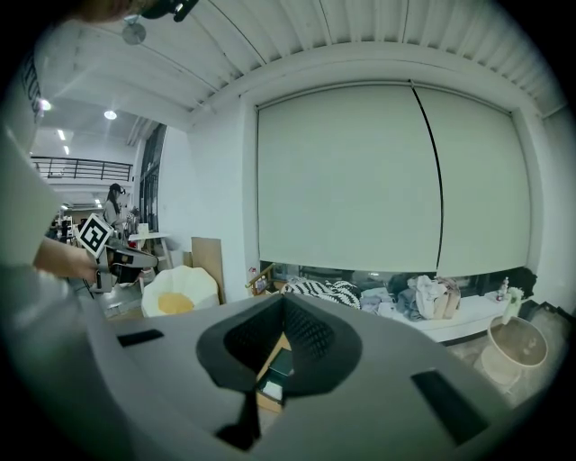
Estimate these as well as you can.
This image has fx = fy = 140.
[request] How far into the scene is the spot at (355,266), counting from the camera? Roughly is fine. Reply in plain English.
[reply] Looks like 4 ft.
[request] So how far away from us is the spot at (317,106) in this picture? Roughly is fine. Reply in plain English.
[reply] I'd estimate 4 ft.
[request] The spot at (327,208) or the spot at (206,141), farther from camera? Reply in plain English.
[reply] The spot at (206,141) sits farther back.
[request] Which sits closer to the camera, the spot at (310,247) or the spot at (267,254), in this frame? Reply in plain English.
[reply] Pretty sure it's the spot at (310,247).
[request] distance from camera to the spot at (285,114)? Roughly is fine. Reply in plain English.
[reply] It's 4 ft away.
